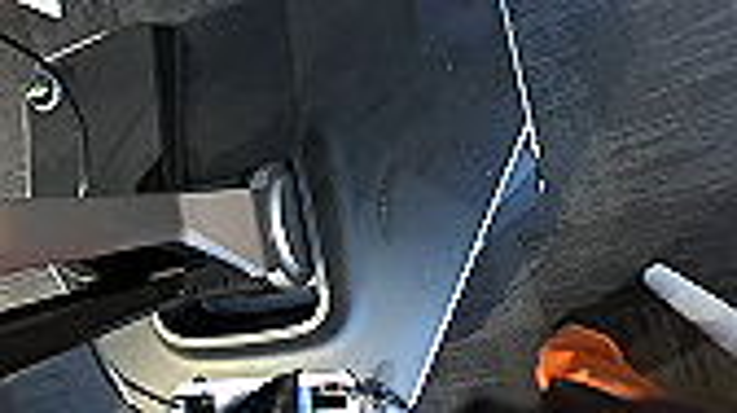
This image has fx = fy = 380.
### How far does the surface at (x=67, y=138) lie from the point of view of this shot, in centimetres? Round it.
The depth is 53 cm.

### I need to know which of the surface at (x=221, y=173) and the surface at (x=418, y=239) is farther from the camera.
That would be the surface at (x=221, y=173).

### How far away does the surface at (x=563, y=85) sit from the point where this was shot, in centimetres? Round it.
About 64 cm from the camera.

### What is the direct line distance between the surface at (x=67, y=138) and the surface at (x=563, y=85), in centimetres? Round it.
About 77 cm apart.

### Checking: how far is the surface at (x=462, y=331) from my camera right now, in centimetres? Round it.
About 68 cm.

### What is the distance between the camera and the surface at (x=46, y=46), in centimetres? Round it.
Somewhere near 88 cm.

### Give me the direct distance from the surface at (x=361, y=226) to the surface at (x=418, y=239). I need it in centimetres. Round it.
The distance is about 6 cm.

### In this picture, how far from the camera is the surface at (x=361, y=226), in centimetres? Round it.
41 cm from the camera.

